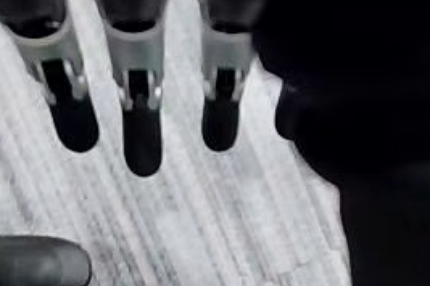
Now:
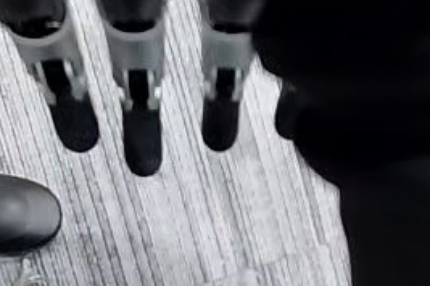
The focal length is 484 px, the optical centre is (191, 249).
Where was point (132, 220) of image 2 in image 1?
[154, 252]
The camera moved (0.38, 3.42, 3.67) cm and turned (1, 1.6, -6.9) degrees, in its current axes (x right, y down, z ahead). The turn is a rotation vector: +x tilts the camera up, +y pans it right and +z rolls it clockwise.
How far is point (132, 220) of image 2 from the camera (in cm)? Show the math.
Match in image 1: (154, 252)
Lens distortion: small
Without the rotation = (154, 252) rotated by (-1, -1.6, 6.9) degrees = (140, 255)
Shift in y = 255 - 220 = 35 px
Pixels from centre = 255 - 249 = 6 px
Depth = (focal length · move down - pixels from centre · move ahead) / shift = (484 · 3.42 - 6 · 3.67) / 35 = (1655.28 - 22.02) / 35 = 1633.26 / 35 = 46.7 cm
